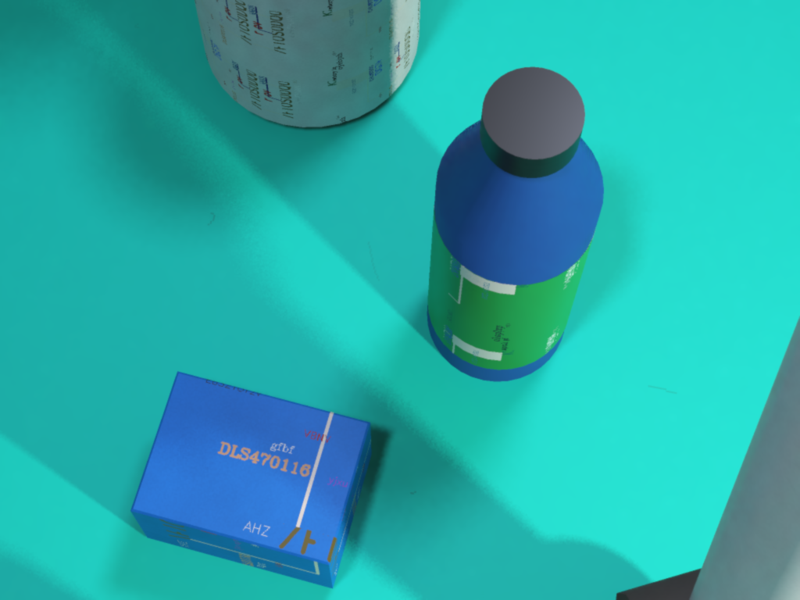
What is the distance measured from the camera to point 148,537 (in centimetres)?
61.1

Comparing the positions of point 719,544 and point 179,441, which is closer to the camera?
point 719,544

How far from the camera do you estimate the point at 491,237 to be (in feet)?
1.689

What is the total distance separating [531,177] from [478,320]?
0.099 meters

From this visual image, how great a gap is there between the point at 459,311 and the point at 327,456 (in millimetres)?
68

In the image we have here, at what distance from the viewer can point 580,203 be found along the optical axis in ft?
1.684

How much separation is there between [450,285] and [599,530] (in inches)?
4.63

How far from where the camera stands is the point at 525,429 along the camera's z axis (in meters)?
0.628

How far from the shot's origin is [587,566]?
0.610 m

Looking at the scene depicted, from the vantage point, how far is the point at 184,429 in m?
0.580

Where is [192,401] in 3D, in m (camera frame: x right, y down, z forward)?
(-0.073, 0.036, 0.584)

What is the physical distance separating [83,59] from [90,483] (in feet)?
0.589

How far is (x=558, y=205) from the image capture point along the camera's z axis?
0.506m

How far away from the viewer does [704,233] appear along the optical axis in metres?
0.656

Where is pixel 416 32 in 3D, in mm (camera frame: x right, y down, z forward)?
(6, -106, 658)

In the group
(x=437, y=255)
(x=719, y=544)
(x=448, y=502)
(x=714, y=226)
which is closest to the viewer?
(x=719, y=544)

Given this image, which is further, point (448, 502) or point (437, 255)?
point (448, 502)
